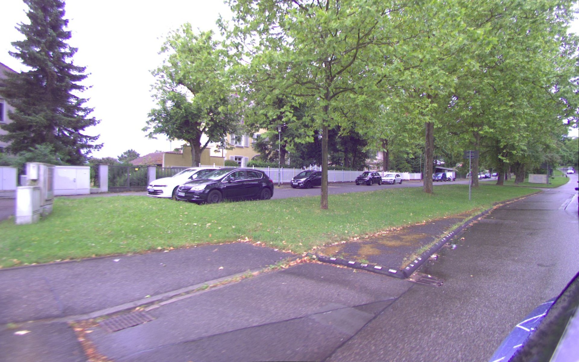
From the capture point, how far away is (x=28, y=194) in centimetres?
733

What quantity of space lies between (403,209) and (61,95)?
1956 cm

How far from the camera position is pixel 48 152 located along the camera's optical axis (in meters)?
17.7

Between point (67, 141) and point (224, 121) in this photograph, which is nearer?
point (67, 141)

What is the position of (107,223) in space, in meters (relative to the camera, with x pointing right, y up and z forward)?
(-4.36, -1.08, 7.35)

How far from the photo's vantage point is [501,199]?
61.6 ft

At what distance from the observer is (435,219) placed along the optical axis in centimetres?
1022

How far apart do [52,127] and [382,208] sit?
19201mm

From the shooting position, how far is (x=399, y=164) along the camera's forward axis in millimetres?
63905

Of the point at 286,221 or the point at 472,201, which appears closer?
the point at 286,221

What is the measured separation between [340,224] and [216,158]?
23.4 m

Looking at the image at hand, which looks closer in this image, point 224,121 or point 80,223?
point 80,223

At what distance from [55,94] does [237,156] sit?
21.6m

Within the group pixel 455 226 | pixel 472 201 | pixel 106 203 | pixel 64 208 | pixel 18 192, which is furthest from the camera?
pixel 472 201

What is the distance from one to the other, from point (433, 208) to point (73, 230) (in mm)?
12036

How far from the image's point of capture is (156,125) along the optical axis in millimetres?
23290

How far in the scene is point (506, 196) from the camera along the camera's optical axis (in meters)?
20.8

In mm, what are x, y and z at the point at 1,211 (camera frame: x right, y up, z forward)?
(-8693, -992, 9161)

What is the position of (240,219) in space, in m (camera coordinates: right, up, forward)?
(-1.30, -1.15, 8.55)

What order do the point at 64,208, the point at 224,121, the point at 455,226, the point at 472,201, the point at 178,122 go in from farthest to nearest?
the point at 224,121 → the point at 178,122 → the point at 472,201 → the point at 64,208 → the point at 455,226

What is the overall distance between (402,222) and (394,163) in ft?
195

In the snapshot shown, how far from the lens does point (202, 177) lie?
41.5ft

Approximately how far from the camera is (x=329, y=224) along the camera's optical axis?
26.9 ft
